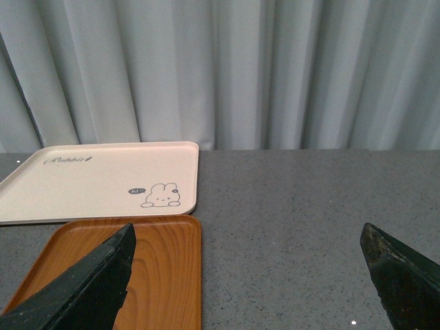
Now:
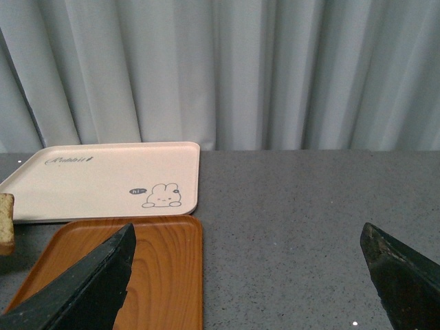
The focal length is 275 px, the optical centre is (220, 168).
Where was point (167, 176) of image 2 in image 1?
[166, 176]
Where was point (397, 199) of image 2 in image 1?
[396, 198]
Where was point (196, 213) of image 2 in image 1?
[195, 213]
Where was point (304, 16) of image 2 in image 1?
[302, 16]
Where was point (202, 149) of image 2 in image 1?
[201, 149]
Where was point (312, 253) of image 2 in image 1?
[311, 252]
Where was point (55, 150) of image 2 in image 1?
[54, 150]
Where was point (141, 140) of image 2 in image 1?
[140, 140]
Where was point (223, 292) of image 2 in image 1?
[222, 292]
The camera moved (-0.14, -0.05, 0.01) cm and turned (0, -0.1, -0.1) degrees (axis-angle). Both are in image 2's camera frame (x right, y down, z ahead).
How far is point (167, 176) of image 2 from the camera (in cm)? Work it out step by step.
Match in image 1: (166, 176)
Lens distortion: small
Corrected for the turn = (166, 176) rotated by (0, 0.1, 0.1) degrees = (166, 176)
Parallax in x = 166 - 167 = -1 px, too small to triangulate
Depth ≈ 55.9 cm
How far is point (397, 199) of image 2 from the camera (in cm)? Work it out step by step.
Match in image 1: (396, 198)
Lens distortion: small
Corrected for the turn = (396, 198) rotated by (0, 0.1, 0.1) degrees = (397, 198)
Parallax in y = 198 - 199 = -1 px, too small to triangulate
Depth ≈ 48.9 cm
